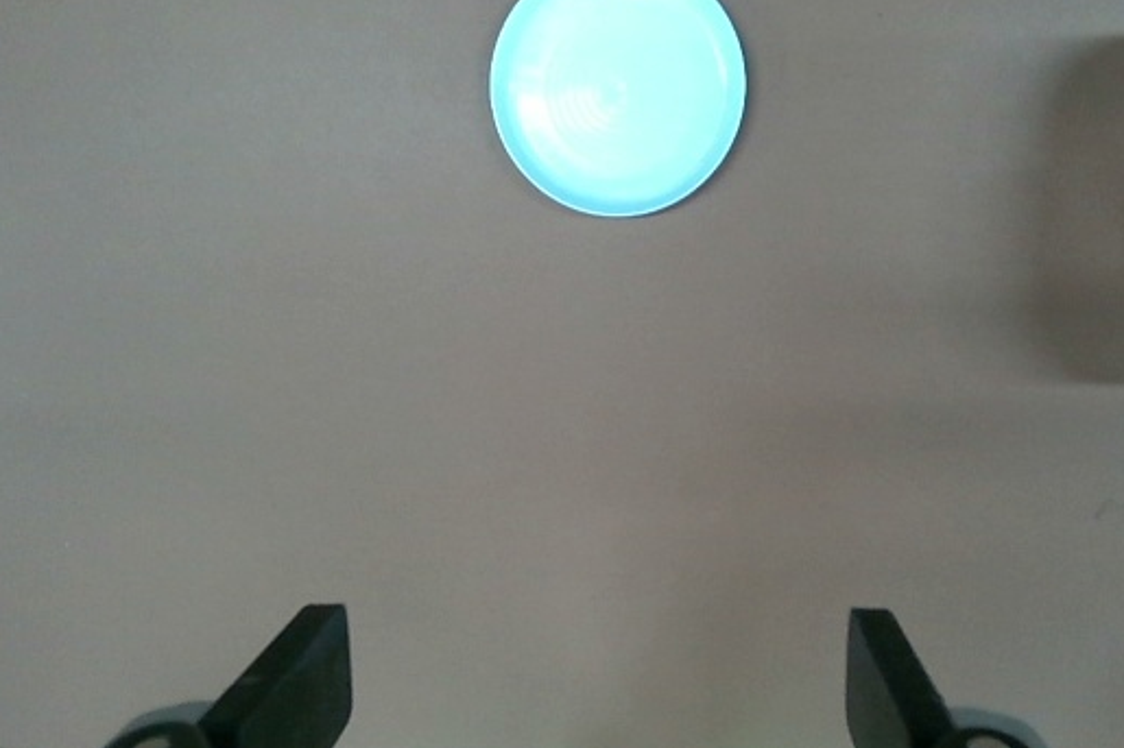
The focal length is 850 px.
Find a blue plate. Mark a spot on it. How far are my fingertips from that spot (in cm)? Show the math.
Where the fingertips would meet: pixel (597, 656), depth ≈ 16.4 cm
Blue plate: pixel (616, 77), depth ≈ 62.3 cm
Ahead = object depth - fingertip depth = 62.3 - 16.4 = 45.9 cm
Right of the fingertips ≈ -1.5 cm
Down from the fingertips ≈ -25.3 cm
Total distance = √(ahead² + right² + down²) = √(45.9² + (-1.5)² + (-25.3)²) = 52.4 cm
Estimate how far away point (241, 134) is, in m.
0.649
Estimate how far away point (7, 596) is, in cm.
73.2
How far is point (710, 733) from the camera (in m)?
0.725
